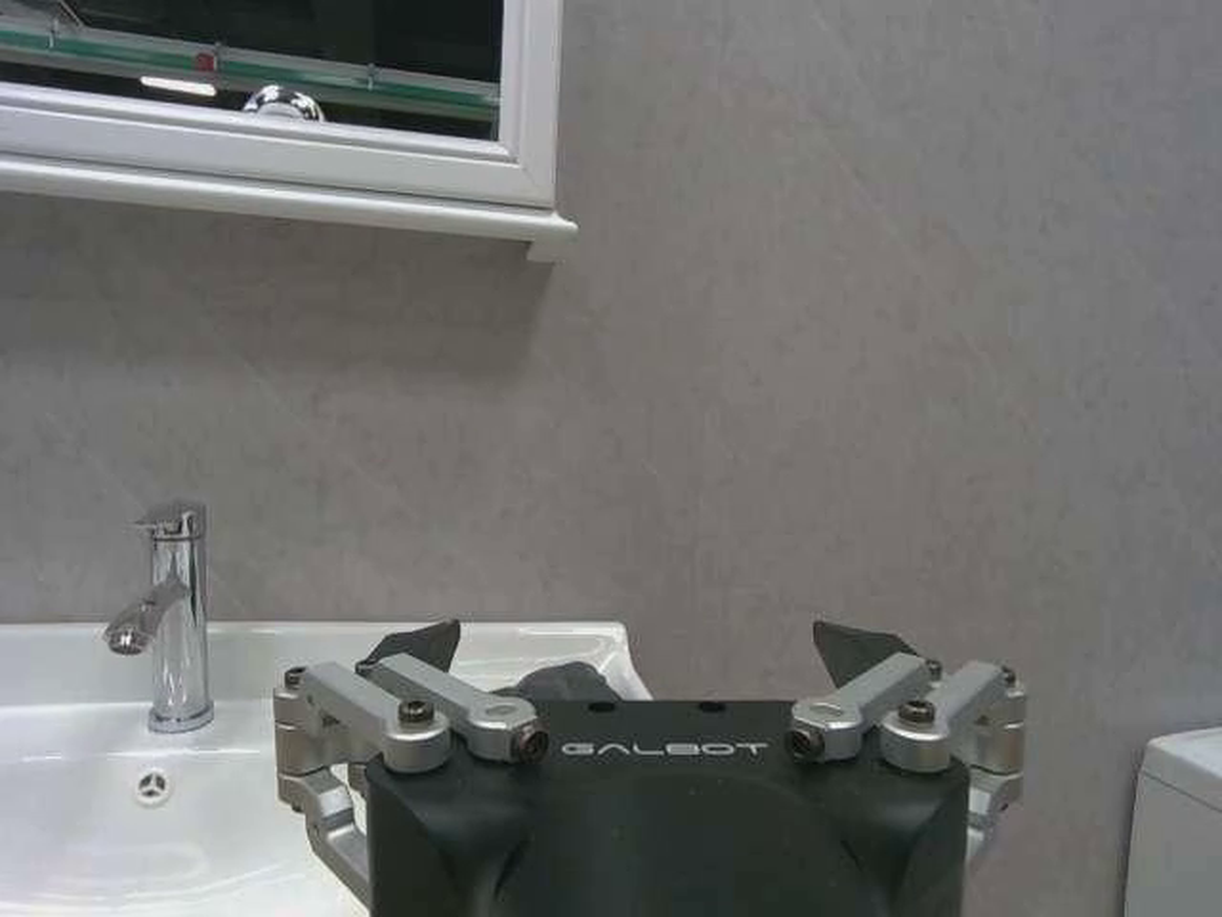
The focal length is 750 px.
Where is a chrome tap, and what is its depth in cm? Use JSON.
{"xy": [159, 612], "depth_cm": 55.7}
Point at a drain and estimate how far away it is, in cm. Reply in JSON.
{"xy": [155, 784], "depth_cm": 57.6}
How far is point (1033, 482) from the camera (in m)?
0.85
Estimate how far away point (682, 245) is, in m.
0.75
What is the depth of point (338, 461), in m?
0.70
